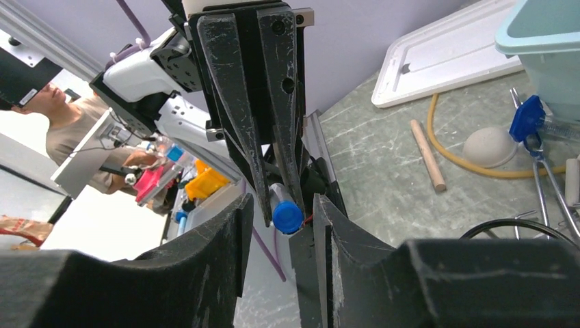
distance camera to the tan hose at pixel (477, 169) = 0.386 m
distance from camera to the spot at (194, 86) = 0.320 m
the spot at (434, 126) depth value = 0.487 m
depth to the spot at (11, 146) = 2.565 m
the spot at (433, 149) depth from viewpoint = 0.461 m
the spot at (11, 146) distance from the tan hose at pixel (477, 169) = 3.488 m
